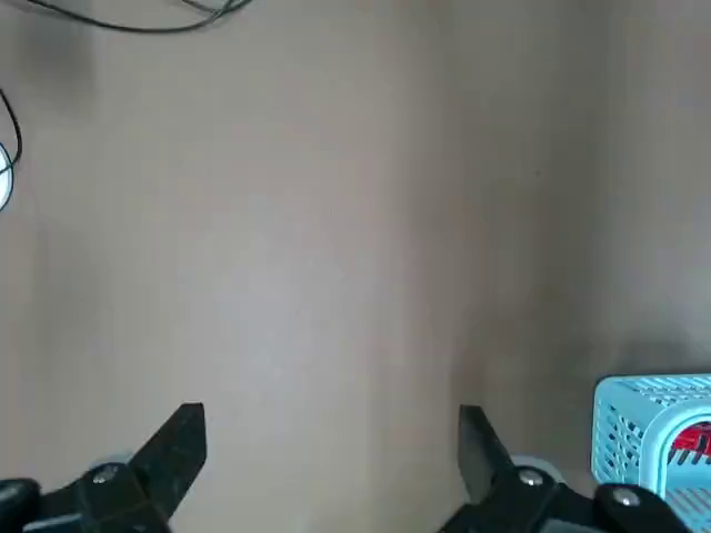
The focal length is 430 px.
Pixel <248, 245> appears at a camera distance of 0.621 metres.
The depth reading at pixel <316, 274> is 0.627 metres.
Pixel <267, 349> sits 0.639 metres from the camera.
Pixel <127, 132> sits 0.600 metres from the camera.
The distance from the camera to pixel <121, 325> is 0.634 metres.
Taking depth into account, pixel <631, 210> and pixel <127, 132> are 0.729 metres apart.
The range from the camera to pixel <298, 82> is 0.595 metres.
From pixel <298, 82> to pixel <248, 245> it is 0.239 metres.
